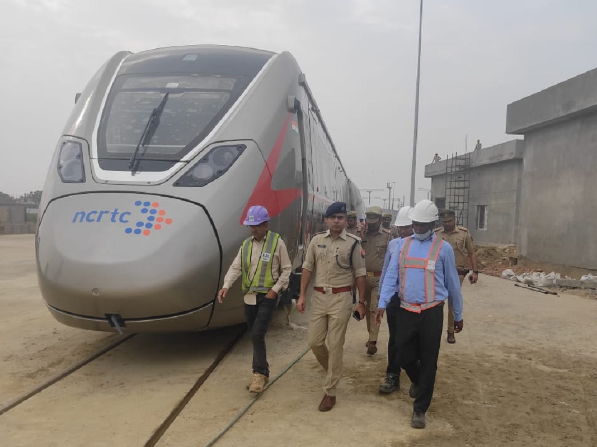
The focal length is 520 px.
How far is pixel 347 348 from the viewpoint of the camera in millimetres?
6170

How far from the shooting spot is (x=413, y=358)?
4.06m

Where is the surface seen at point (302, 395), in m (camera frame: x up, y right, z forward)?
(-1.49, 0.04, 4.50)

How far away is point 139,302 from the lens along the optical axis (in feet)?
14.5

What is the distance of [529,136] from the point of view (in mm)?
16185

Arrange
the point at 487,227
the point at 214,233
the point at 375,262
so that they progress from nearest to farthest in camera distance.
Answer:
the point at 214,233, the point at 375,262, the point at 487,227

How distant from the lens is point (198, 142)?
5.24 metres

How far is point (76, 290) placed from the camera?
4.44 m

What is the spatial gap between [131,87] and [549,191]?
12.9 m

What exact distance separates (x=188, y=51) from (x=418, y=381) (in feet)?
15.2

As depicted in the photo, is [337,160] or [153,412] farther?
[337,160]

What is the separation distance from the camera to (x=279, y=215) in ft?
18.5

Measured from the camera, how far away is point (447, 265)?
13.1 feet

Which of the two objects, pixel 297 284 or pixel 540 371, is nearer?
pixel 540 371

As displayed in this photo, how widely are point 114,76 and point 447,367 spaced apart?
4.97m

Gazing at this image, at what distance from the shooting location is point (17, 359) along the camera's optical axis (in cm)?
549

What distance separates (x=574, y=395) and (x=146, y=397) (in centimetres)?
374

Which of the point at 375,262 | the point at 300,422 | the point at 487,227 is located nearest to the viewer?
the point at 300,422

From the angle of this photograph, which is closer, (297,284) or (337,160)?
(297,284)

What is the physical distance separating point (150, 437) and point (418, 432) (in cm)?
188

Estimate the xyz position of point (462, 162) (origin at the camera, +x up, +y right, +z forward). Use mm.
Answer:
(2789, 7488, 23573)

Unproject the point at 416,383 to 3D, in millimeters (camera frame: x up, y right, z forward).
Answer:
(-1352, 996, 4372)

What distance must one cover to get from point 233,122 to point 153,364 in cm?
261
